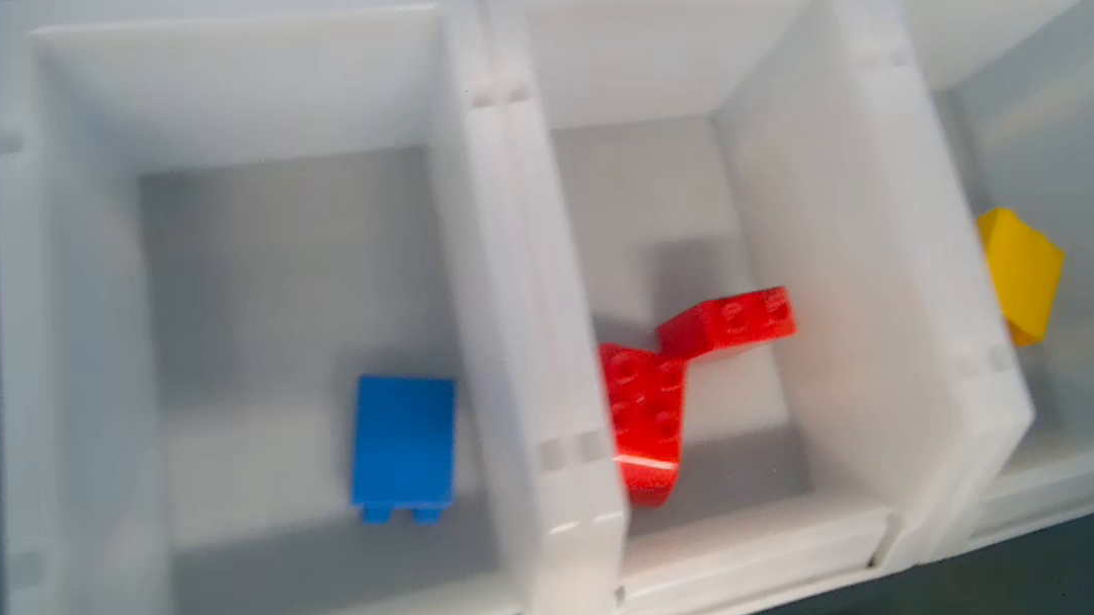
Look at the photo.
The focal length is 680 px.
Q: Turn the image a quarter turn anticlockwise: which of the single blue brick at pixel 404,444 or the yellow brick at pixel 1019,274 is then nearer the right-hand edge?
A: The single blue brick
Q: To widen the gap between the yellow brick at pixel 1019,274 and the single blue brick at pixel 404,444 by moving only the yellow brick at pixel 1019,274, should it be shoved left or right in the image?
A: Right
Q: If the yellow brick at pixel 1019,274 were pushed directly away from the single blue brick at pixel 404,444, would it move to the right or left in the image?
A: Right
